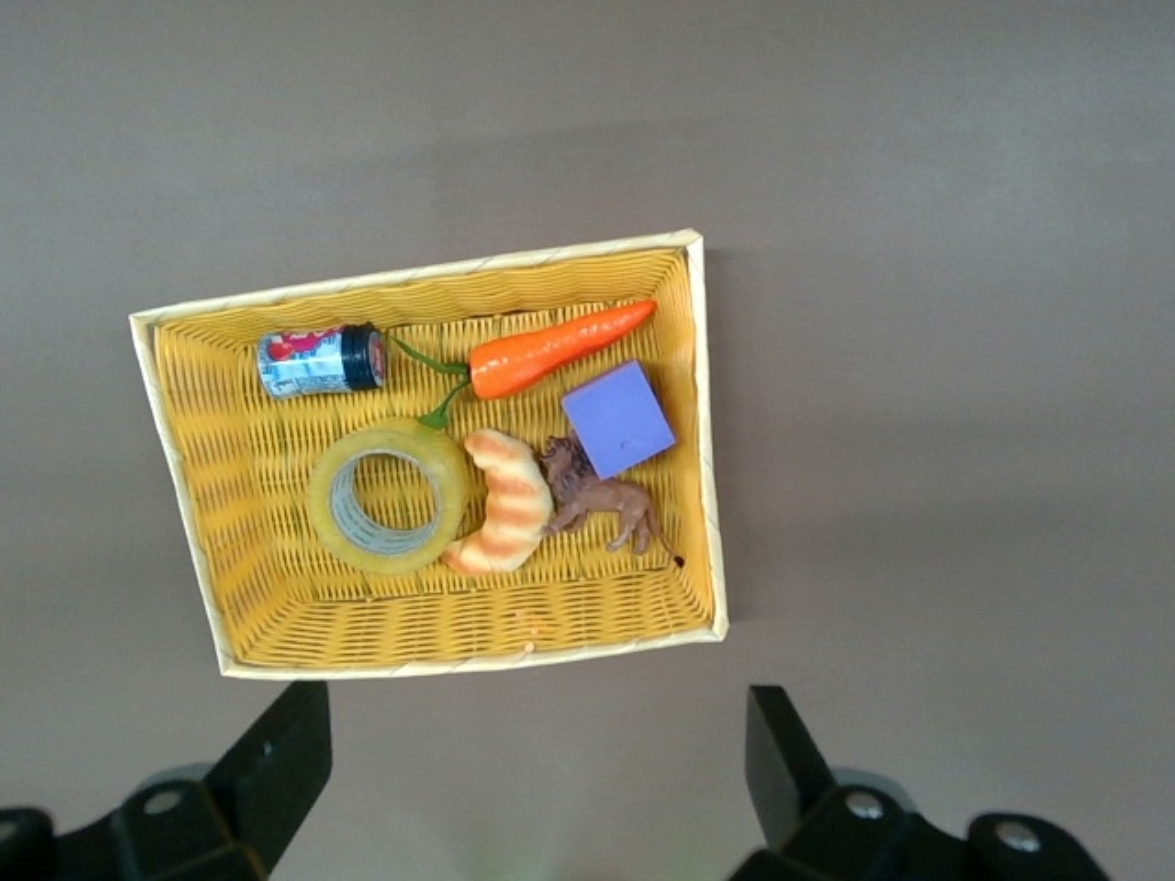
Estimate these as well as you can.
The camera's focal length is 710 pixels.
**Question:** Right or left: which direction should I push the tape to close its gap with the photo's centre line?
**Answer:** right

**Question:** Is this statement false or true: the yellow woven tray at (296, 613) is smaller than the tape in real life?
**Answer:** false

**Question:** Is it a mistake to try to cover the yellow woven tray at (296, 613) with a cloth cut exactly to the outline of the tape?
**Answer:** yes

